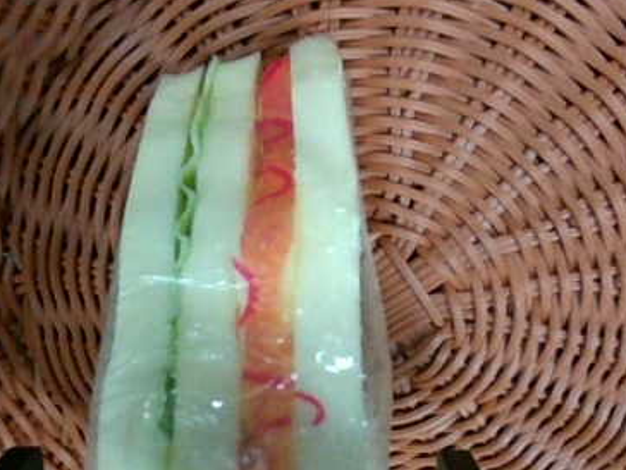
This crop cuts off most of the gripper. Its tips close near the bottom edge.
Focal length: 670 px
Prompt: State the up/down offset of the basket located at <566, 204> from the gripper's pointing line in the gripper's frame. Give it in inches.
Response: up 2.4 inches

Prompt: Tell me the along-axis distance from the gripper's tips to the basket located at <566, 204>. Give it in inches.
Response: 0.8 inches

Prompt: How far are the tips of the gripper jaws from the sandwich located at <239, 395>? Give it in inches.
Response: 2.1 inches

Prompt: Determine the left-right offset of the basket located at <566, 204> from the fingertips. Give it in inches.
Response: right 3.3 inches

